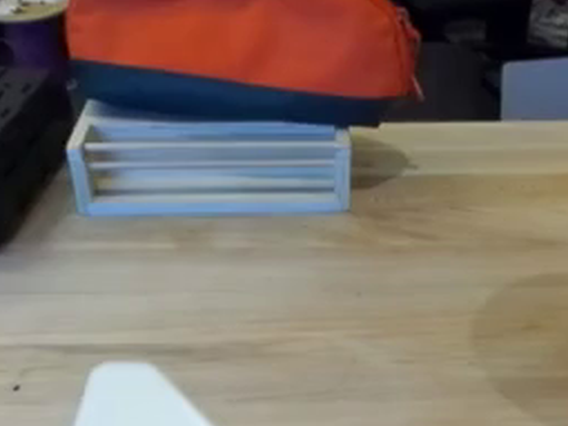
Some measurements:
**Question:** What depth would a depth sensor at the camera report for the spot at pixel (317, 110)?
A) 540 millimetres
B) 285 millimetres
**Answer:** A

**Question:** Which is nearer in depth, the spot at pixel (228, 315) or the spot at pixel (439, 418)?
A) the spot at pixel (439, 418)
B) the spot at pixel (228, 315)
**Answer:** A

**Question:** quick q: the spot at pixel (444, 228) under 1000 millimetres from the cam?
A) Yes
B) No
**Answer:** A

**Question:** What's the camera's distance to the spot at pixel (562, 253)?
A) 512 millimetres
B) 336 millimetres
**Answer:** A

